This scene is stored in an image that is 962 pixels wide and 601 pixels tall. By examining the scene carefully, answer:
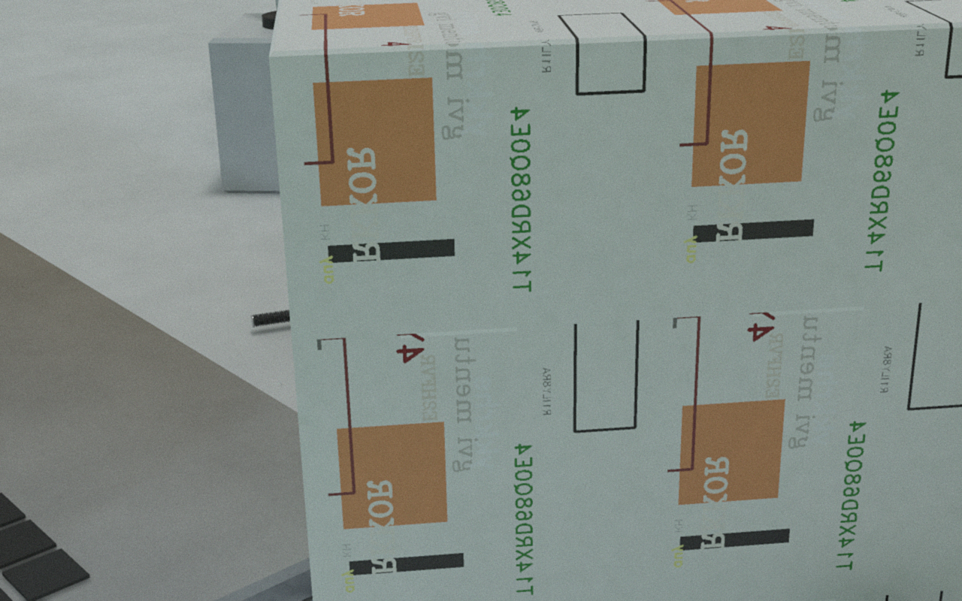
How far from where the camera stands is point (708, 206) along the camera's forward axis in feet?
0.839

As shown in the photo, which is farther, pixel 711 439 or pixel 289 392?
pixel 289 392

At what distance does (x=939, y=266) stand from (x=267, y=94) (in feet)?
1.407

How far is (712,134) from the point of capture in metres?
0.250

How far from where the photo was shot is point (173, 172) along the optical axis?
27.41 inches

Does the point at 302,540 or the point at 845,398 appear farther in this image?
the point at 302,540

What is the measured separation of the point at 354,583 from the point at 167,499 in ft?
0.379

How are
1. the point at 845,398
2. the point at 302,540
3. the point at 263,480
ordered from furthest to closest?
the point at 263,480 > the point at 302,540 > the point at 845,398

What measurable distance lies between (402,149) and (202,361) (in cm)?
23.3

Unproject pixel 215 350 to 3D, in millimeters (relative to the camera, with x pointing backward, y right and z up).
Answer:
(-497, -96, -18)

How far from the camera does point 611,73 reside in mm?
244

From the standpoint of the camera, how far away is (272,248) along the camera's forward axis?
0.592m

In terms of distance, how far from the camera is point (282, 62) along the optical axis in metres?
0.237

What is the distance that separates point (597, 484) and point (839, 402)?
0.051 metres

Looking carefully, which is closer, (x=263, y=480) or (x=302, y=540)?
(x=302, y=540)

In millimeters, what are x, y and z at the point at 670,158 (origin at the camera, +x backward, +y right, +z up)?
(-251, 35, 26)

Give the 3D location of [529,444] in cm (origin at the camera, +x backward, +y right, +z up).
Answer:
(-27.1, 1.0, -2.8)

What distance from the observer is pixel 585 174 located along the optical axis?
0.823ft

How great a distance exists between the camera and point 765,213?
0.257m

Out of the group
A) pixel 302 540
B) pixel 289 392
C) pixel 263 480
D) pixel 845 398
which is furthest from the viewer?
pixel 289 392

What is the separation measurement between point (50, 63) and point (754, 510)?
2.498 ft

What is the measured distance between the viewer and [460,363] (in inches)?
10.35
